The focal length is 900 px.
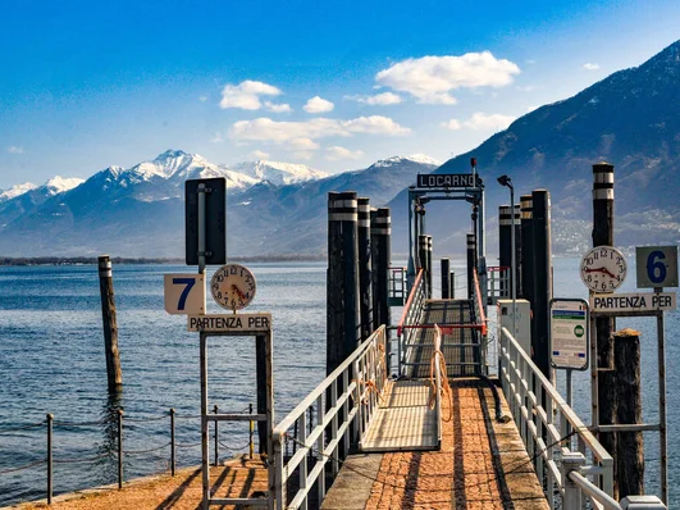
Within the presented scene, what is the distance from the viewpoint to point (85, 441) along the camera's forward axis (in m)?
32.3

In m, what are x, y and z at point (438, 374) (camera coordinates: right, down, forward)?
(1.60, 1.94, 14.61)

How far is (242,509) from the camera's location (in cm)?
1441

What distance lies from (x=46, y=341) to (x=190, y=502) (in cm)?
5922

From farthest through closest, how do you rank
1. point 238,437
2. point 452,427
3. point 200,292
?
point 238,437 → point 452,427 → point 200,292

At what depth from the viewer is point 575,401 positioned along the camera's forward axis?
130 ft

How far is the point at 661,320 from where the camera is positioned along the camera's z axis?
11.4 m

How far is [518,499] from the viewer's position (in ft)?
37.4

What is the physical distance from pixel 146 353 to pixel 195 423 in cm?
2882

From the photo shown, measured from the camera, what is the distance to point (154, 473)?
87.8 ft

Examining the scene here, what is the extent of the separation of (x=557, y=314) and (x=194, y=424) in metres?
22.7

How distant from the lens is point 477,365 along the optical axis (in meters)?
22.1

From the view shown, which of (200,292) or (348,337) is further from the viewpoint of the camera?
(348,337)

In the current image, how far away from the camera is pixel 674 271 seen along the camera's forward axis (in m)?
11.3

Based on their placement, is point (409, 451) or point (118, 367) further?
point (118, 367)

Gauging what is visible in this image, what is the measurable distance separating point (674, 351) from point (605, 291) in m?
53.7

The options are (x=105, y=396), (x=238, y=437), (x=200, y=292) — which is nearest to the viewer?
(x=200, y=292)

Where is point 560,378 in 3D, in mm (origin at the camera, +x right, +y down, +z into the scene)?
(11771, 6604, 48050)

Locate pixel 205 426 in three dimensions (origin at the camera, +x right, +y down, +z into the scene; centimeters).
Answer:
(-153, 194, 1025)

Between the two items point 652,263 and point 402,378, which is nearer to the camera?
point 652,263

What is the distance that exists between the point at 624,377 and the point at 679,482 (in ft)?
43.3

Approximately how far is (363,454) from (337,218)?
6.57 meters

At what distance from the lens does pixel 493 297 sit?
3724 centimetres
